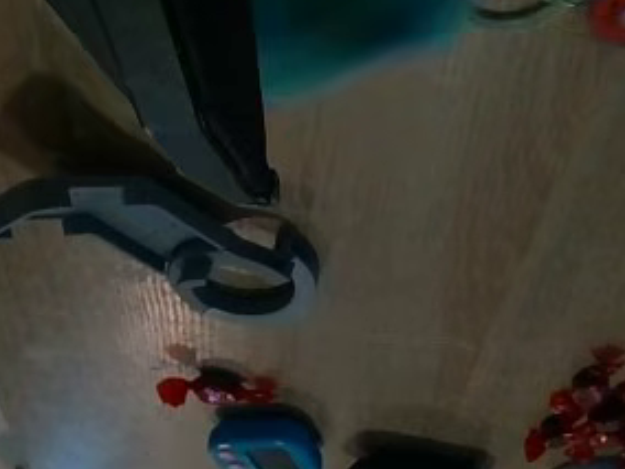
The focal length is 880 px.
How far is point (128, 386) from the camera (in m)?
0.455
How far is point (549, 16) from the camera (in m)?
0.263
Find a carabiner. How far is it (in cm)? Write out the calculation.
Position in the image: (157, 238)
Edges: (17, 185), (312, 286)
Size in pixels = sqrt((312 - 17)**2 + (286 - 185)**2) = 312 px
Actual size ~ 12.1 cm
Distance = focal length * actual size / size in pixels = 880 * 12.1 / 312 = 34.1 cm
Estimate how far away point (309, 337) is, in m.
0.416
